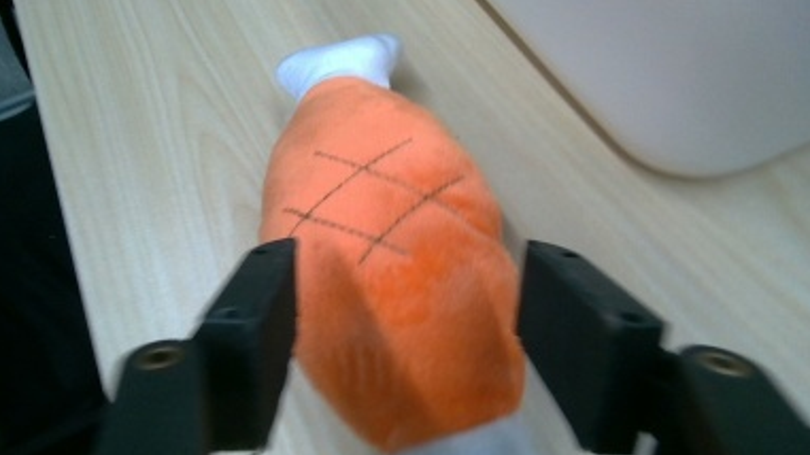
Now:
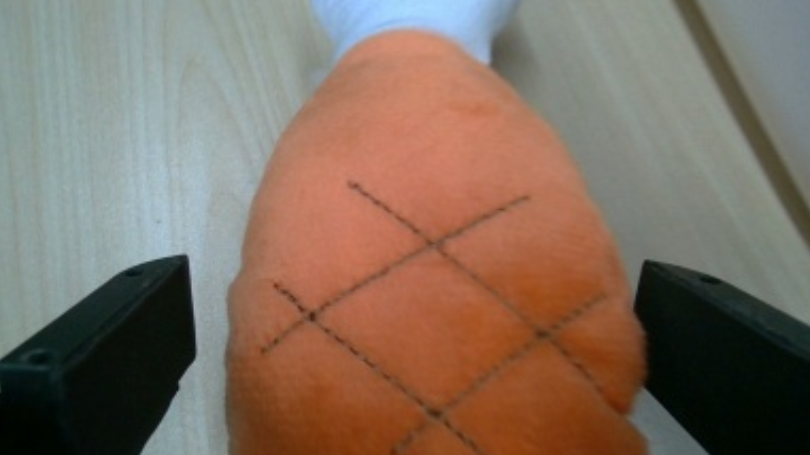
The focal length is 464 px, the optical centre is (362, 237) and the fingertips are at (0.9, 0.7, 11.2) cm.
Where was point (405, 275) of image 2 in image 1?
[350, 185]
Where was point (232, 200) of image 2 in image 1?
[247, 209]
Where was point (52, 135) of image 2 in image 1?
[121, 201]
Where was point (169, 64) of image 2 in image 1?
[189, 137]
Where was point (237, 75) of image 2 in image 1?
[236, 135]
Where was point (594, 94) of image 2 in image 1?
[468, 97]
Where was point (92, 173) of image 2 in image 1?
[152, 217]
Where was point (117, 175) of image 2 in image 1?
[169, 213]
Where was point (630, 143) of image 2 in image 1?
[497, 121]
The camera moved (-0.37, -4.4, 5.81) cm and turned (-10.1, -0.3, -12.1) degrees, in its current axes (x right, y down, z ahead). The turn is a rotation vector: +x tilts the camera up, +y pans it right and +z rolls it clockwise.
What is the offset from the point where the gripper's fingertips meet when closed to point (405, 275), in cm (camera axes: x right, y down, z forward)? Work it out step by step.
Match in image 1: (350, 185)
Lens distortion: small
Without the rotation = (350, 185) rotated by (10.1, 0.3, 12.1) degrees = (372, 99)
Disparity in y = 99 − 275 = -176 px
Pixels from centre = 99 − 237 = -138 px
Depth = (focal length × move down − pixels from centre × move ahead) ÷ disparity = (464 × (-4.4) − (-138) × 5.81) ÷ (-176) = (-2041.6 − (-801.78)) ÷ (-176) = -1239.82 ÷ (-176) = 7.0 cm
Right of the camera = (x − centre x) × depth ÷ focal length = (405 − 362) × 7.0 ÷ 464 = 0.6 cm
Down from the camera = (y − centre y) × depth ÷ focal length = (275 − 237) × 7.0 ÷ 464 = 0.6 cm
Offset = (right, down, depth) − fingertips = (0.6, 0.6, 7.0) − (0.9, 0.7, 11.2) = (-0.3, -0.1, -4.2) cm
Between the fingers? maybe
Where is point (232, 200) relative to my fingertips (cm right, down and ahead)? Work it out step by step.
Match in image 1: (247, 209)
Lens distortion: small
Without the rotation = (247, 209) rotated by (10.1, 0.3, 12.1) degrees = (263, 102)
Disparity in y = 102 − 200 = -98 px
Pixels from centre = 102 − 237 = -135 px
Depth = (focal length × move down − pixels from centre × move ahead) ÷ disparity = (464 × (-4.4) − (-135) × 5.81) ÷ (-98) = (-2041.6 − (-784.35)) ÷ (-98) = -1257.25 ÷ (-98) = 12.8 cm
Right of the camera = (x − centre x) × depth ÷ focal length = (232 − 362) × 12.8 ÷ 464 = -3.6 cm
Down from the camera = (y − centre y) × depth ÷ focal length = (200 − 237) × 12.8 ÷ 464 = -1.0 cm
Offset = (right, down, depth) − fingertips = (-3.6, -1.0, 12.8) − (0.9, 0.7, 11.2) = (-4.5, -1.7, 1.6) cm
Between the fingers? no
